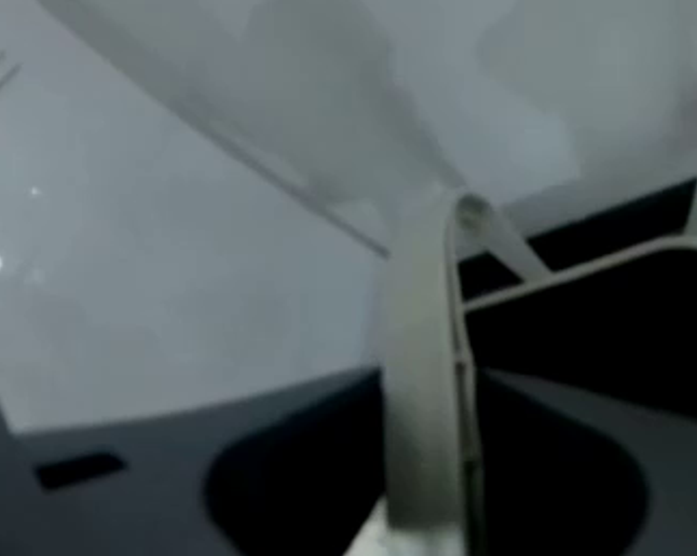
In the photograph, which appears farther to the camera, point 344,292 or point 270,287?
point 344,292

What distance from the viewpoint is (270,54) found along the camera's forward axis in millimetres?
175

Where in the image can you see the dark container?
(661, 326)

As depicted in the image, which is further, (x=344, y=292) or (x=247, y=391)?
(x=344, y=292)

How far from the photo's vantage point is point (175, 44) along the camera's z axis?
17.3 centimetres

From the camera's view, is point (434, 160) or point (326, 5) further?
point (434, 160)

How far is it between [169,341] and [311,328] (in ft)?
0.389

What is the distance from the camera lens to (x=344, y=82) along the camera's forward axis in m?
0.187

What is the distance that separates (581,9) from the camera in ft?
0.352

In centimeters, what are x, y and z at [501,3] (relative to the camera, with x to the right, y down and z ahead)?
(7.5, -14.4, 11.9)

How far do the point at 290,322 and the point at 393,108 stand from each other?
0.612ft

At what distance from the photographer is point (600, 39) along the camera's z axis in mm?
119

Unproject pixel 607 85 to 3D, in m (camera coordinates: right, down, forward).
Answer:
(0.166, -0.123, 0.144)

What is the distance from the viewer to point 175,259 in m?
0.212

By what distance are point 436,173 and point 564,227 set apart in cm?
17.3

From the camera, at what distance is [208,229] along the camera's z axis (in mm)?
230

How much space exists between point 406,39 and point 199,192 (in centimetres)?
17.3

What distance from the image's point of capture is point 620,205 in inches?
10.02
